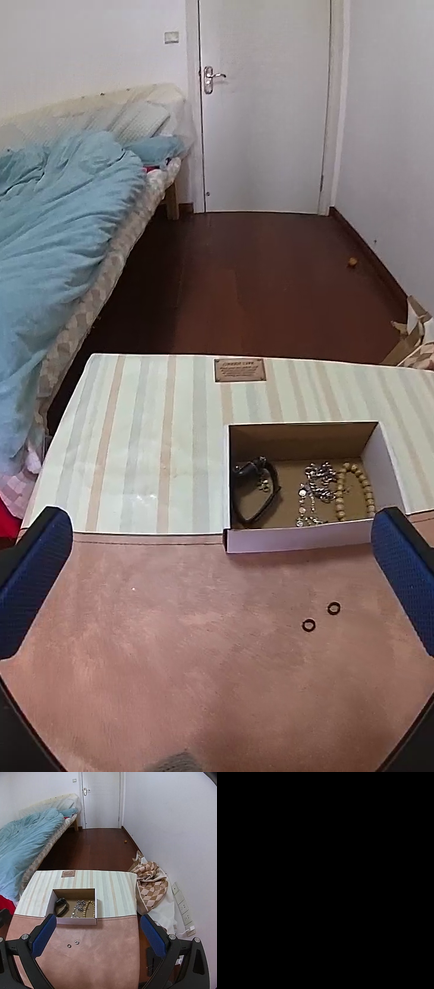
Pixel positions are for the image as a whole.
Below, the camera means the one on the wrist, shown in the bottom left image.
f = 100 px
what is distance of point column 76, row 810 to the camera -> 160.2 centimeters from the camera.
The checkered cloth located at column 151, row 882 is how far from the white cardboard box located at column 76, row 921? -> 70.4 centimeters or so.
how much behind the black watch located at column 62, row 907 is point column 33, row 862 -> Point column 33, row 862 is farther by 20.3 centimeters.
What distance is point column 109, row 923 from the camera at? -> 35.8 centimeters or so.
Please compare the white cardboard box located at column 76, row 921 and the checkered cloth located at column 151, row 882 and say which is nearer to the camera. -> The white cardboard box is the nearer one.
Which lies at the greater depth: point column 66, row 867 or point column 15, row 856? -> Point column 66, row 867 is the more distant one.
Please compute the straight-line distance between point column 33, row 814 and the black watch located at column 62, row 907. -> Close to 196.9 centimeters.
